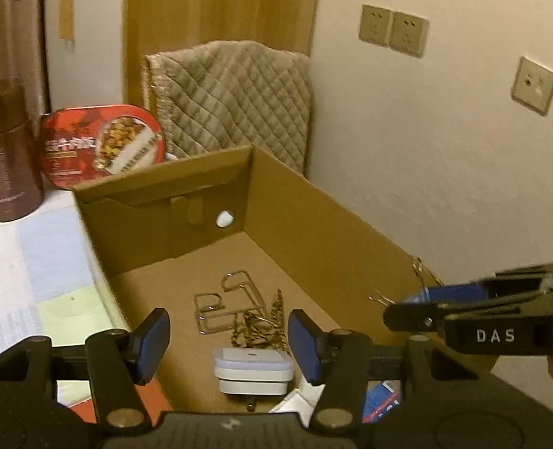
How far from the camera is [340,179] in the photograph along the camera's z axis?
948 mm

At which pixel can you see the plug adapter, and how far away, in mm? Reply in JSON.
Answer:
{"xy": [253, 368], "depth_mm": 261}

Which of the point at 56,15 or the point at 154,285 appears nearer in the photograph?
the point at 154,285

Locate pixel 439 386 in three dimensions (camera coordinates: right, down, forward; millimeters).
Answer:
(37, 35, 68)

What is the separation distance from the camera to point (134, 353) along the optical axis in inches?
3.75

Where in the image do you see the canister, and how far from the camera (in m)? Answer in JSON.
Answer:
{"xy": [1, 155], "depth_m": 0.370}

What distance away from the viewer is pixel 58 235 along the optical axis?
414mm

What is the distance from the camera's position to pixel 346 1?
734 millimetres

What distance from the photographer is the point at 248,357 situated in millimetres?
273

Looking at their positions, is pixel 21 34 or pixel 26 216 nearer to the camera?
pixel 26 216

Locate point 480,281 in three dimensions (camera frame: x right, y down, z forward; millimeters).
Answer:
(148, 39, 225)

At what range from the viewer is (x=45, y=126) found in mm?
448

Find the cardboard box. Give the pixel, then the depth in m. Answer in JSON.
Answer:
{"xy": [329, 232], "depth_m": 0.352}

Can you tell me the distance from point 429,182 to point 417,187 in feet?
0.12

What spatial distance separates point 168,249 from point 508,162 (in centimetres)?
65.5

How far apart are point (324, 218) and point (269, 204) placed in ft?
0.29

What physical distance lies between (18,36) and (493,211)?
5.104 feet

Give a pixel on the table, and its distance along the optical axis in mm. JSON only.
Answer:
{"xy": [1, 280], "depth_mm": 332}

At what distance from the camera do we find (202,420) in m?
0.06

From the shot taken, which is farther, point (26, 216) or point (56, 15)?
point (56, 15)

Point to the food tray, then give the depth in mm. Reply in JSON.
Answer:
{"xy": [102, 146], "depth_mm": 488}

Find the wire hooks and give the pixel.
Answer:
[226,308]

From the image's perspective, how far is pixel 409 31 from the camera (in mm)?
662
